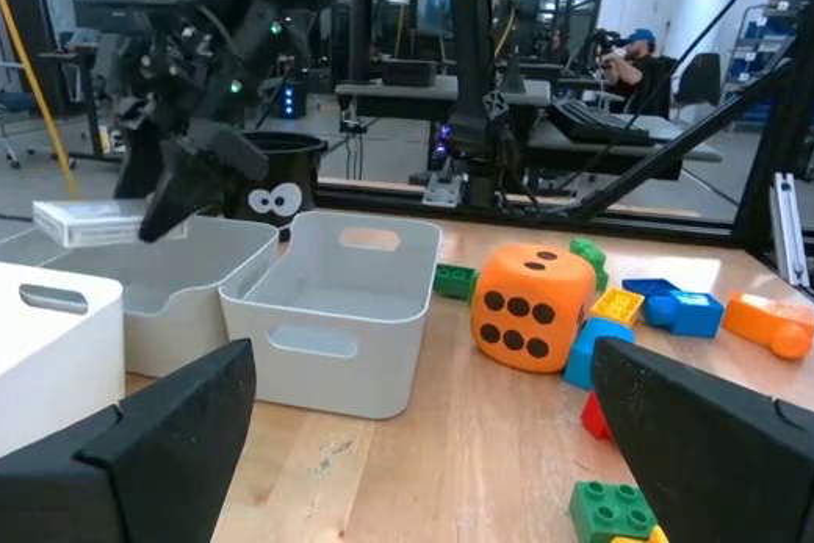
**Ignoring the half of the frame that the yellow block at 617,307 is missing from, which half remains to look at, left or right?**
Right.

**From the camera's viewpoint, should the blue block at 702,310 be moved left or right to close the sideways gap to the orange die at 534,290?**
Left.

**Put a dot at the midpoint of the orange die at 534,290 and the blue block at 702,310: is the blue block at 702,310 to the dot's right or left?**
Right.

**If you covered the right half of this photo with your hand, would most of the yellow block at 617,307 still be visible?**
No.

